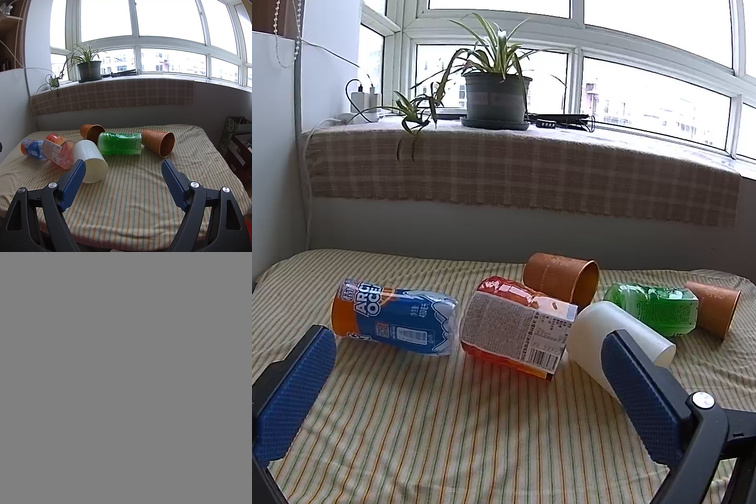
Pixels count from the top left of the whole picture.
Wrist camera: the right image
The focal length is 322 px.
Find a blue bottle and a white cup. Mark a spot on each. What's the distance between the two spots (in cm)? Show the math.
Blue bottle: at (394, 319), depth ≈ 29.0 cm
White cup: at (597, 332), depth ≈ 26.5 cm
Gap across the image ≈ 18.6 cm
Depth gap = 29.0 - 26.5 = 2.5 cm
Distance = √(gap across the image² + depth gap²) = √(18.6² + 2.5²) = 18.8 cm
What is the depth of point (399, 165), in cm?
55.9
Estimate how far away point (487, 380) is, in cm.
28.5
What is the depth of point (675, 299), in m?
0.316
